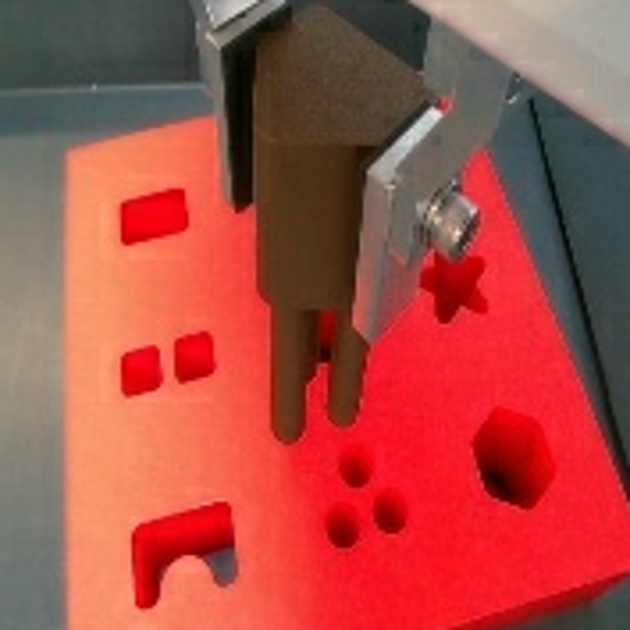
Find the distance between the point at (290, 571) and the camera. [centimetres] Its depth is about 21.7 centimeters.
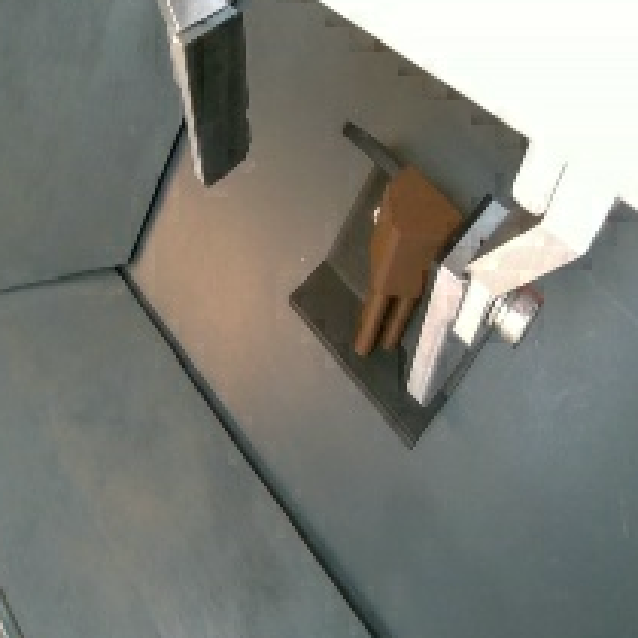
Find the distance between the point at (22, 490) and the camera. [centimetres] Its depth is about 38.2 centimeters.
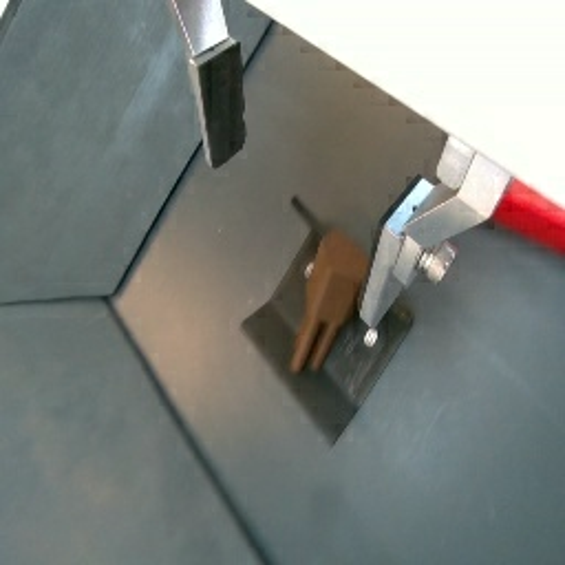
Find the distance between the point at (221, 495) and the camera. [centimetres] Its depth is about 36.0 centimeters.
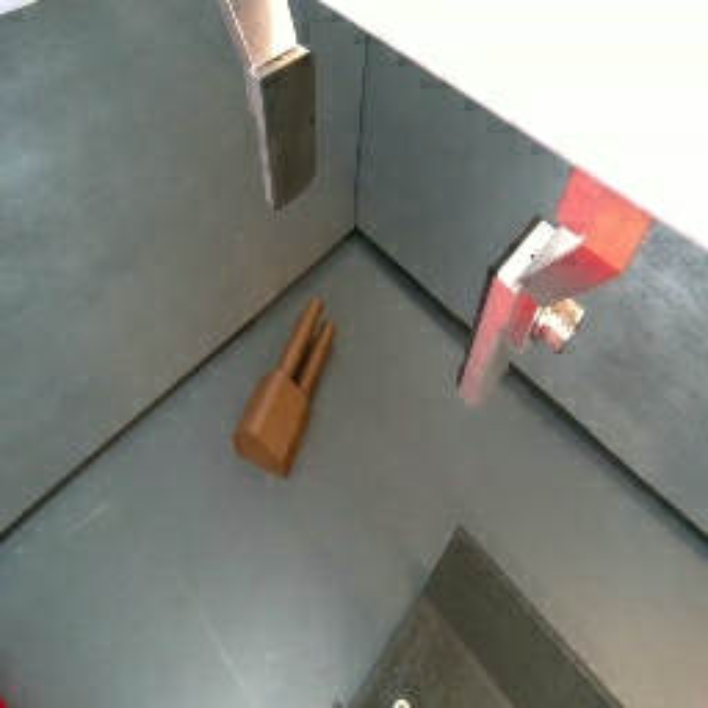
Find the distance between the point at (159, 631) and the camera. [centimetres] Its depth is about 25.7 centimeters.
